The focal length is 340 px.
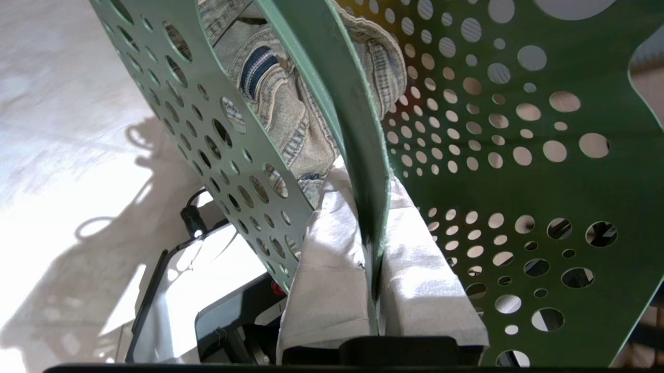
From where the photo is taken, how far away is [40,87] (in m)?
0.626

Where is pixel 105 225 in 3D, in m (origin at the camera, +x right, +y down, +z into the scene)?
(-0.445, 0.068, 0.659)

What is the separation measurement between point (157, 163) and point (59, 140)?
17.5 centimetres

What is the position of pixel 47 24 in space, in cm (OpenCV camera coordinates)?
(-45.0, -26.4, 53.2)

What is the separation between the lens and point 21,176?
23.88 inches

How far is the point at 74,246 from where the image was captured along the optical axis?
635 mm

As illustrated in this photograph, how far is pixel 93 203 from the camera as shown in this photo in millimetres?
652

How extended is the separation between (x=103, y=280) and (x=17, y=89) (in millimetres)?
384

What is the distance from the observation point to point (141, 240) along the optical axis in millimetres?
683

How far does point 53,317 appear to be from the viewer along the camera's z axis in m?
0.614

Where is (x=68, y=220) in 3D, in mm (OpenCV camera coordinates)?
(-498, 56, 633)

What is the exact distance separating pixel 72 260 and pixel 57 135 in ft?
0.779

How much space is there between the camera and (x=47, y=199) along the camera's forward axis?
2.040 ft

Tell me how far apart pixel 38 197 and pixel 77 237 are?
0.097 meters

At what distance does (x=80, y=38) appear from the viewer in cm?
60.9

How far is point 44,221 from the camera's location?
0.617 metres

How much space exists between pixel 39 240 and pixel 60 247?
0.115 feet

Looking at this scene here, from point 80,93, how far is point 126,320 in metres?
0.453
